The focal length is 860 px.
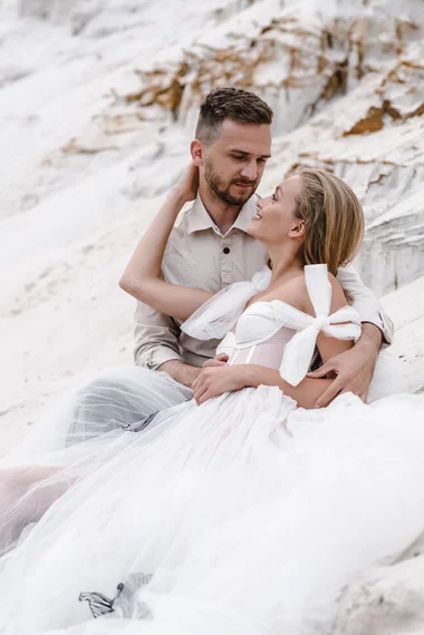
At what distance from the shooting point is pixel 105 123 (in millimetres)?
12711

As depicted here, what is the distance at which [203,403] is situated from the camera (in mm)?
3063

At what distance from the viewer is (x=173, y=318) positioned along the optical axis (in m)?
3.87

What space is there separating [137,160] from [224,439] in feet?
29.4

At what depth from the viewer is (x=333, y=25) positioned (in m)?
10.9

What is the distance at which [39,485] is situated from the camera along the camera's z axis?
2.84 metres

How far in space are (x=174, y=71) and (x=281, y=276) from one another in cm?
994

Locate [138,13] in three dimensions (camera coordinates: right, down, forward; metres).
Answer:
(-1.51, -6.27, 17.69)

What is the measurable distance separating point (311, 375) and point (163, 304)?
0.82 meters

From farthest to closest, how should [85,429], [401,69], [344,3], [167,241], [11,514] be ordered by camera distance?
[344,3] > [401,69] > [167,241] > [85,429] > [11,514]

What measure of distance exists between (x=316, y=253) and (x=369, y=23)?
848 cm

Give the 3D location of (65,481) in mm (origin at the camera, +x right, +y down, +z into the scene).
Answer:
(-489, 549, 2851)

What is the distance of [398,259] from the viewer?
571 cm

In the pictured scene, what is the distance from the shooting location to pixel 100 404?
3.38 meters

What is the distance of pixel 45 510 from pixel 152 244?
1.39 meters

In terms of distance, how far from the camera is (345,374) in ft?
10.1

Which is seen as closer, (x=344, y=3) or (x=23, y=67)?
(x=344, y=3)

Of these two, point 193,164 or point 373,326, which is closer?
point 373,326

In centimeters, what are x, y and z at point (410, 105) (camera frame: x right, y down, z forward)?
(201, -215, 868)

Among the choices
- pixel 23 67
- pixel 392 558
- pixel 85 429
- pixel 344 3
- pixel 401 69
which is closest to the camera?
pixel 392 558

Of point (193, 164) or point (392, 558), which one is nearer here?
point (392, 558)

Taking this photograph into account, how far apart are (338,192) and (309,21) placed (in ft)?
27.6

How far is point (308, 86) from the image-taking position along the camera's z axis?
35.2 ft
